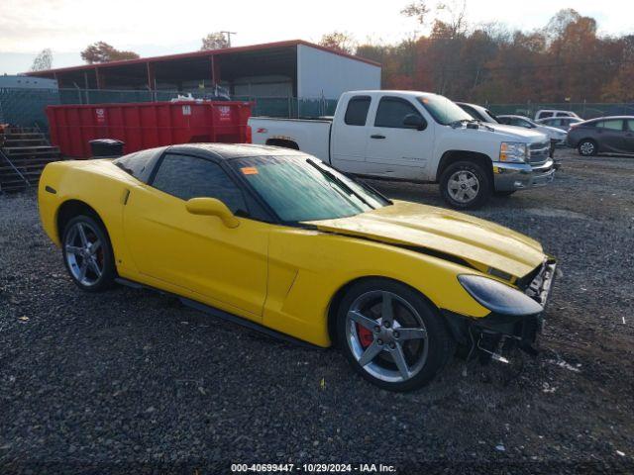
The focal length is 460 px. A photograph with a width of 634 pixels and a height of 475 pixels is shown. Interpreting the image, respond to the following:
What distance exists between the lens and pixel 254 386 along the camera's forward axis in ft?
9.37

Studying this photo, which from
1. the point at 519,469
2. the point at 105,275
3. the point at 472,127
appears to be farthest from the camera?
the point at 472,127

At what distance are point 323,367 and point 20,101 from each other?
15030 millimetres

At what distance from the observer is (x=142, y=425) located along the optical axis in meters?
2.50

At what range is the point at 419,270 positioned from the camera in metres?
2.54

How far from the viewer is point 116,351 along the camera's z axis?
10.6 ft

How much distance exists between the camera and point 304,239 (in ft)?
9.46

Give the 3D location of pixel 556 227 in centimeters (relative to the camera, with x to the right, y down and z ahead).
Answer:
(356, -15, 689)

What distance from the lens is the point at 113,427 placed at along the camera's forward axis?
8.14 feet

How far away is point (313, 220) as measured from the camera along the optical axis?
124 inches

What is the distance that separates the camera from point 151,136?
37.0ft

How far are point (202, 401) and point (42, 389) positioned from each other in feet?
3.28

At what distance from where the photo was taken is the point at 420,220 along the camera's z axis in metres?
3.43

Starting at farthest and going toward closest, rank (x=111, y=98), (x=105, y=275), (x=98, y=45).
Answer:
(x=98, y=45) > (x=111, y=98) > (x=105, y=275)

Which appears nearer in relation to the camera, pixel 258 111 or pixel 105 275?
pixel 105 275

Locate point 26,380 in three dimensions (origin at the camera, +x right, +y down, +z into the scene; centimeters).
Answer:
(-181, 89, 289)

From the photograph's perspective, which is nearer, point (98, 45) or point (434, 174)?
point (434, 174)

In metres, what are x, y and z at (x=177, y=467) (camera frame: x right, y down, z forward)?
(-0.66, 1.10, 2.21)

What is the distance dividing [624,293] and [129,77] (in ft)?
138

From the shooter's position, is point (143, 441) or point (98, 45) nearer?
point (143, 441)

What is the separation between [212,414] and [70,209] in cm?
264

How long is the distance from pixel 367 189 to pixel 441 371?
1.83 metres

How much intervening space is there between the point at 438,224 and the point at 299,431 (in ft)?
5.72
